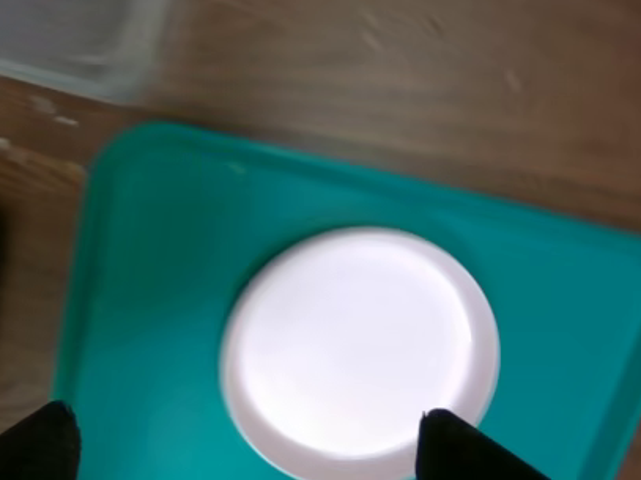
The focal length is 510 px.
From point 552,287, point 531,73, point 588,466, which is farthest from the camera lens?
point 588,466

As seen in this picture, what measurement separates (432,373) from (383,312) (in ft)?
0.201

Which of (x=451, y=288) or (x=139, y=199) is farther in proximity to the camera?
(x=451, y=288)

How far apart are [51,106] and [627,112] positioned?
374 mm

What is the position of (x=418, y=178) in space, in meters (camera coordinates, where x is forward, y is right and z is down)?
(0.351, 0.063, -0.040)

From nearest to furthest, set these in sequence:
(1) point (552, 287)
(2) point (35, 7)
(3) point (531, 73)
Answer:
1. (2) point (35, 7)
2. (3) point (531, 73)
3. (1) point (552, 287)

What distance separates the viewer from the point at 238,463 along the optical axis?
37.1 cm

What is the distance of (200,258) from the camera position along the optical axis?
334mm

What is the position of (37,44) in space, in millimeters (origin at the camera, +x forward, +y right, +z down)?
(294, -174, -120)

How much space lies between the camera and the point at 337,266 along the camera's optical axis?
1.131ft

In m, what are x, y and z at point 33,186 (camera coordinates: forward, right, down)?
(0.311, -0.186, -0.035)

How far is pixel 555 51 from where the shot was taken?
1.146ft

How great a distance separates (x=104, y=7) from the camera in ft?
0.976

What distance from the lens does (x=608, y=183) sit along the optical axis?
0.374 m

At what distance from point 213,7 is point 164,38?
35mm

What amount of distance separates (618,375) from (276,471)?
0.863ft

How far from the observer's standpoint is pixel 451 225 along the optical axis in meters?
0.359

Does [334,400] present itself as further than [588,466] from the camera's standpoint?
No

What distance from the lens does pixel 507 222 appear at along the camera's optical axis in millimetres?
366

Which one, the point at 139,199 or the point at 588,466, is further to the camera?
the point at 588,466

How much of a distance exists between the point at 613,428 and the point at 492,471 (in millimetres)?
410

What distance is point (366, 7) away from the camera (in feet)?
1.063

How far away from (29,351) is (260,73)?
24.6 cm
